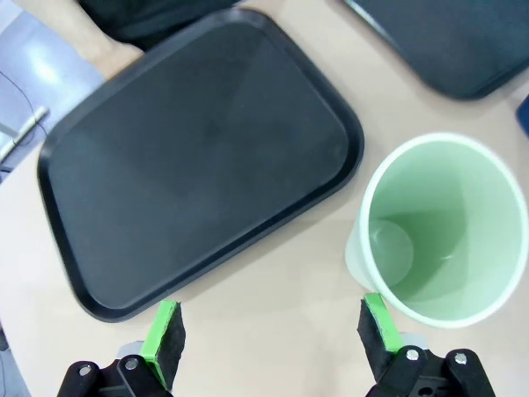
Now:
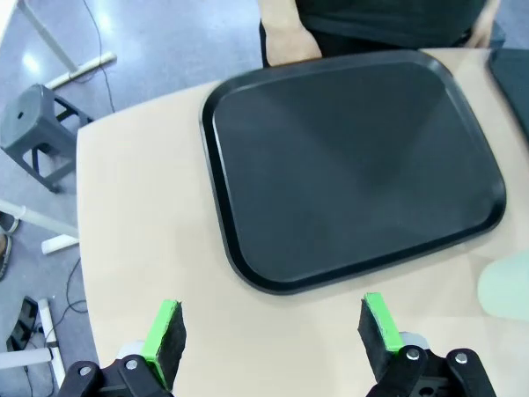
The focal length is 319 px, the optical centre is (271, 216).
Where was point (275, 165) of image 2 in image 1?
[98, 197]
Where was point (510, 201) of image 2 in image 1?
[377, 134]
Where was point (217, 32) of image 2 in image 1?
hidden
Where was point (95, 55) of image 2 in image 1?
[29, 115]
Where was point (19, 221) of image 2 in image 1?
hidden
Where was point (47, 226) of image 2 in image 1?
hidden
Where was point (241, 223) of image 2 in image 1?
[84, 261]
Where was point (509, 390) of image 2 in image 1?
hidden
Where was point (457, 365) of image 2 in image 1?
on the gripper
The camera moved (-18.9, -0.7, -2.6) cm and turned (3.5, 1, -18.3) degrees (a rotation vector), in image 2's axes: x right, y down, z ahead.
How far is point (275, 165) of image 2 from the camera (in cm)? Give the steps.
Match in image 1: (98, 197)
Lens distortion: too large to triangulate
Estimated depth ≈ 34.3 cm
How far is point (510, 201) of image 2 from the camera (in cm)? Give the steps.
Match in image 1: (377, 134)
Lens distortion: too large to triangulate
Estimated depth ≈ 32.7 cm
